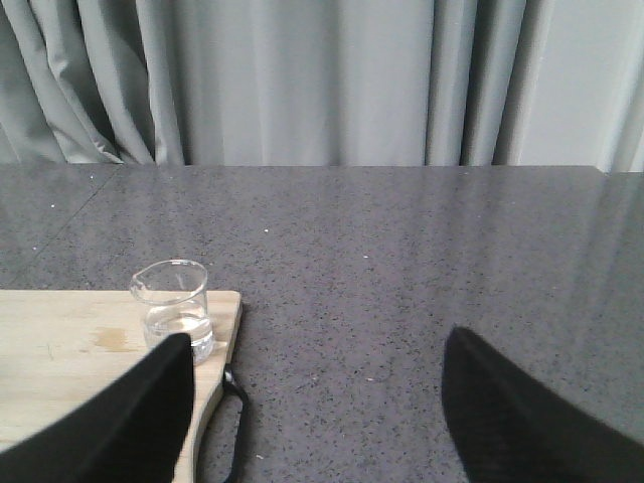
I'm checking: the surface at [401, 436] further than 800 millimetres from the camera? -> No
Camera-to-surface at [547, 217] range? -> 570 millimetres
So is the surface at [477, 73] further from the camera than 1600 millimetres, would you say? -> No
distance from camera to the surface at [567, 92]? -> 653 millimetres
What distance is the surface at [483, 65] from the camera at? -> 649 millimetres
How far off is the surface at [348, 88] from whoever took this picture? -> 666 millimetres
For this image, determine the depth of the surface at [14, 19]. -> 594 millimetres
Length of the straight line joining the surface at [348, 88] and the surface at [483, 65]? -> 178 millimetres
